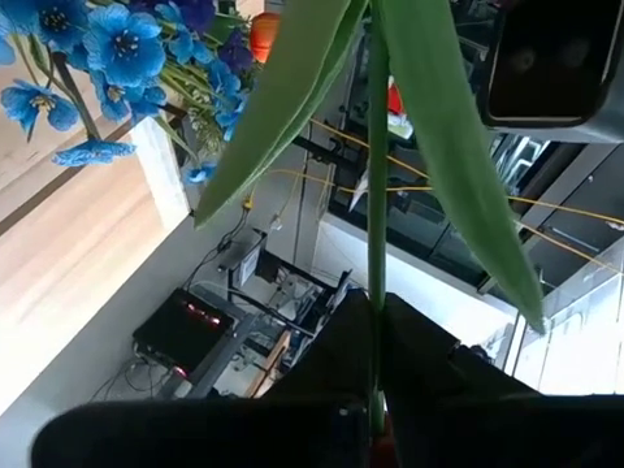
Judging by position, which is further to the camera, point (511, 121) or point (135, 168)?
point (135, 168)

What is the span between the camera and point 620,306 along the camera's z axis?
3.399 meters

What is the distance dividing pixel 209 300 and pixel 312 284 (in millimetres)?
1171

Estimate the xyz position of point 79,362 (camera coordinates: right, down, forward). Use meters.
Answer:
(-1.319, 0.731, 2.470)

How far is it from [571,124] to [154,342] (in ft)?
10.094

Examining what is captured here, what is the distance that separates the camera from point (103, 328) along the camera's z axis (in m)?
2.516

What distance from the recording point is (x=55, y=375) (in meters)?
2.319

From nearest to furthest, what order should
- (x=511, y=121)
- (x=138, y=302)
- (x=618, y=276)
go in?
(x=511, y=121) → (x=138, y=302) → (x=618, y=276)

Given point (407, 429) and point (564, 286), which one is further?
point (564, 286)

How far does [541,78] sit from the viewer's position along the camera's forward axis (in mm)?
144

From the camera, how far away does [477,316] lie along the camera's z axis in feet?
15.374

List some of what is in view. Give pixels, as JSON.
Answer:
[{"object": "green stem", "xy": [377, 247]}]

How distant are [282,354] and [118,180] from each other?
318.3 cm

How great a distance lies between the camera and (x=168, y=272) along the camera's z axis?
2.910 m

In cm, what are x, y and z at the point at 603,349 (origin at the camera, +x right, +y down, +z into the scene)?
(247.0, 97.4, 336.9)

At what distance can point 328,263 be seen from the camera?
19.565ft

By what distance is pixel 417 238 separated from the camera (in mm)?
5506

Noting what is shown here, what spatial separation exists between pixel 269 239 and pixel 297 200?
542 mm
